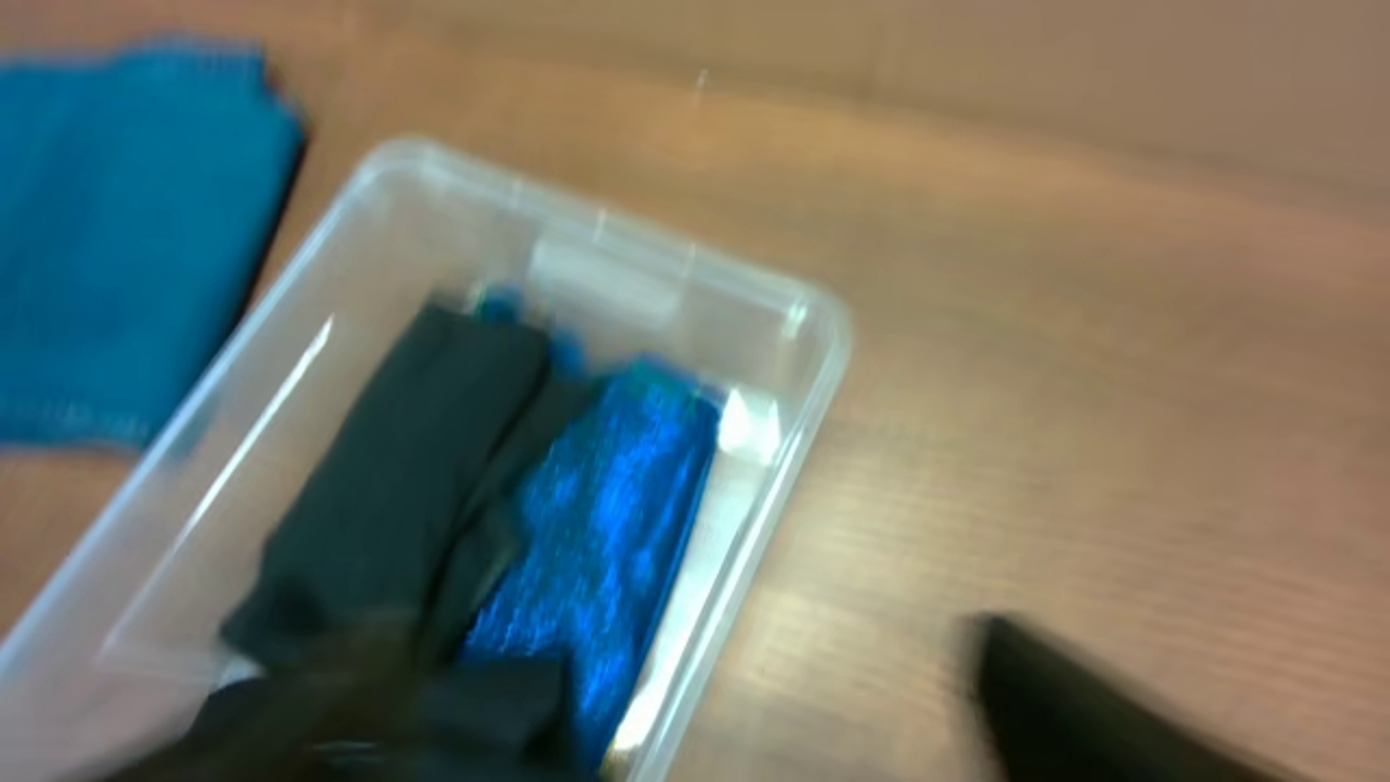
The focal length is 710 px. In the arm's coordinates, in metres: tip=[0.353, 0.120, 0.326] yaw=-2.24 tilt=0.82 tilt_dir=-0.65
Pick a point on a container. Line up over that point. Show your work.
Container: pixel (441, 226)
Spot straight below the gripper: (702, 674)
Error right in the image ≈ -0.148 m
Error up in the image ≈ 0.236 m
Image right, in the arm's axes = (cos(yaw), sin(yaw)) = (cos(-2.24), sin(-2.24)) = (-0.620, -0.784)
Image up, in the arm's axes = (-sin(yaw), cos(yaw)) = (0.784, -0.620)
Move = error right * image right + error up * image up = -0.148 * (-0.620, -0.784) + 0.236 * (0.784, -0.620) = (0.277, -0.030) m
New position = tip + move = (0.353, 0.120) + (0.277, -0.030) = (0.630, 0.090) m
Distance to move = sqrt(0.277^2 + (-0.030)^2) = 0.279 m
Lined up before moving (within 0.02 m)? 0.279 >= 0.02, so no
